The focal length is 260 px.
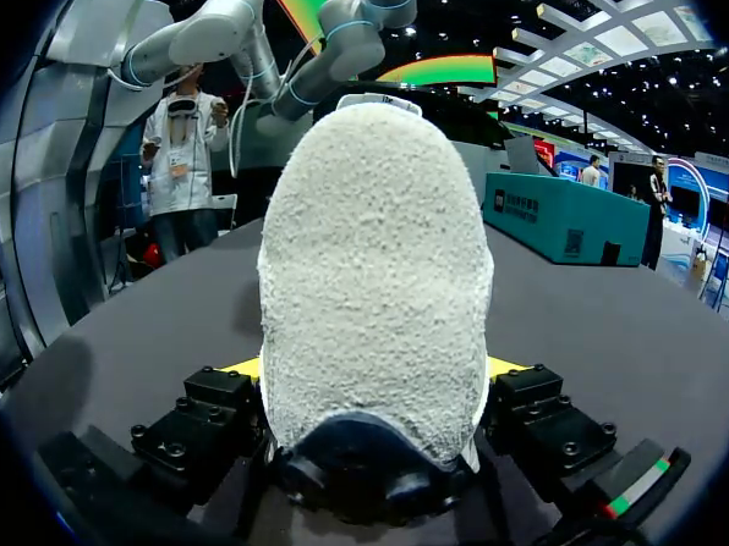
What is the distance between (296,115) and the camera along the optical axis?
54.8 centimetres

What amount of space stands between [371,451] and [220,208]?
2488mm

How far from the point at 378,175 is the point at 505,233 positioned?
576 millimetres

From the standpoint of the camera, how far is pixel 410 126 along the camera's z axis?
6.1cm

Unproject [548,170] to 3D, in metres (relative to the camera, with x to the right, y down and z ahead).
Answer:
(2.061, -1.135, 2.199)

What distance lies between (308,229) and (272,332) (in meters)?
0.029

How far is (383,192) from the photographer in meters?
0.060

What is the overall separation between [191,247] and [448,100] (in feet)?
8.379

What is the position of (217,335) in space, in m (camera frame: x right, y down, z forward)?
(-0.117, 0.050, 0.178)

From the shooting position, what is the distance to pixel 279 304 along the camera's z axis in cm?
6.4

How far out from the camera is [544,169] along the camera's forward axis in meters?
2.207

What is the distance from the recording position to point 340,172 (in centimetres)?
6.0

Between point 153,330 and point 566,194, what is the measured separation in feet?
1.802

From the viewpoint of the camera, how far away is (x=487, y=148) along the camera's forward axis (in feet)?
7.261

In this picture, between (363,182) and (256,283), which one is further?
(256,283)

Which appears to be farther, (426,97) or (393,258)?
(426,97)

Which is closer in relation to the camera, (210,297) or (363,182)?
(363,182)

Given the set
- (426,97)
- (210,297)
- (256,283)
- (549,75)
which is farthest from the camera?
(549,75)

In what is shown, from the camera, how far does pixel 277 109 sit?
1.740 ft

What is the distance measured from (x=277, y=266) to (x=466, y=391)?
0.196 ft

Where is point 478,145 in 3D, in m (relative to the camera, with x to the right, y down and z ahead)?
(1.157, -1.284, 2.218)

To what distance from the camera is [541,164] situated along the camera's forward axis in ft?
7.222

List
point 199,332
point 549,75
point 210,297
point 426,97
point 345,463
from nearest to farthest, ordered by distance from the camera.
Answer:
1. point 345,463
2. point 199,332
3. point 210,297
4. point 426,97
5. point 549,75
